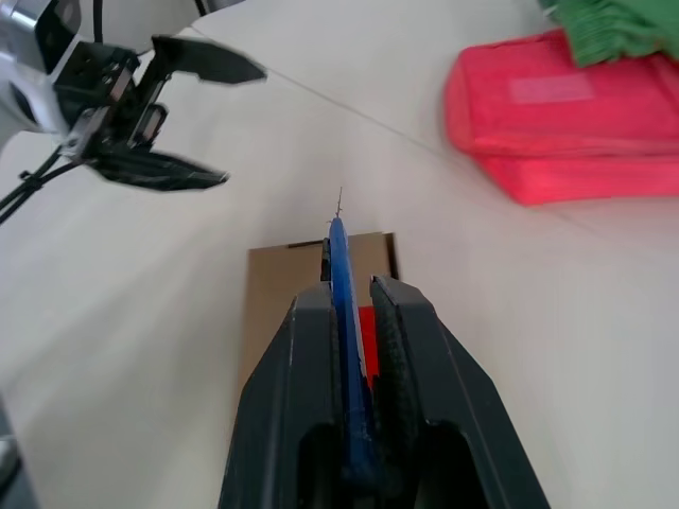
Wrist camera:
Is the point at (162, 329) nearer to the point the photo was taken from than the point at (490, 88)? (Y/N)

Y

How much is the distance from the cutter seen at (343, 286) to the point at (610, 192)?

31.4 centimeters

I need to know which is nearer the camera, the point at (349, 98) or the cutter seen at (343, 286).

The cutter seen at (343, 286)

